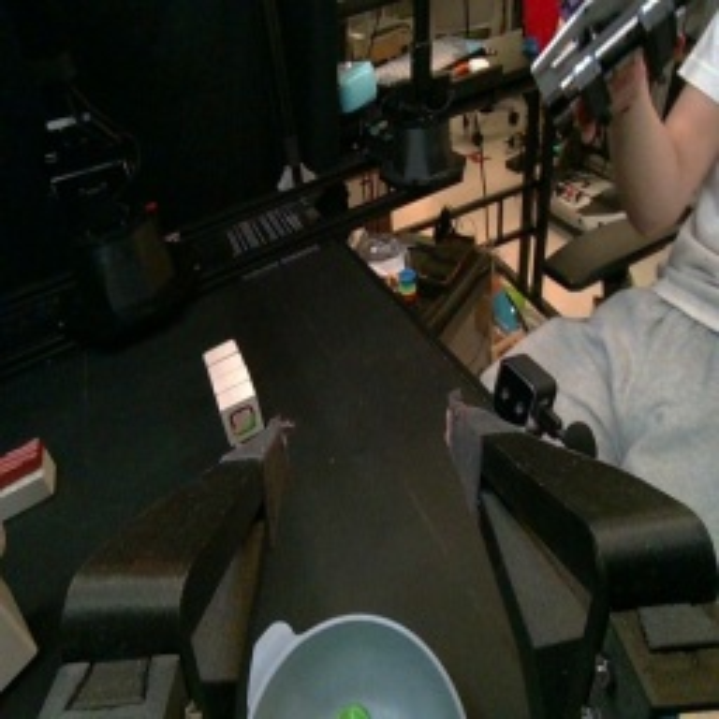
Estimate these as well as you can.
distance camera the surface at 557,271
0.632 meters
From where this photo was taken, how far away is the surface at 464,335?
1.015 meters
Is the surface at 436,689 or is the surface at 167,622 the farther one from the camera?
The surface at 436,689
